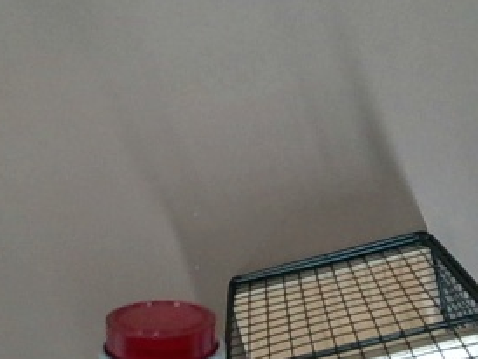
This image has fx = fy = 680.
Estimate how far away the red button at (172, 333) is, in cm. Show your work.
Real span ≈ 2.2 cm
Opposite edges: (107, 333), (215, 333)
Apparent span = 215 - 107 = 108 px
Depth = focal length × real span / apparent span = 680 × 2.2 / 108 = 13.9 cm
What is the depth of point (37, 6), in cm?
48.0
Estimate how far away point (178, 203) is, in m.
0.518
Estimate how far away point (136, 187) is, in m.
0.516
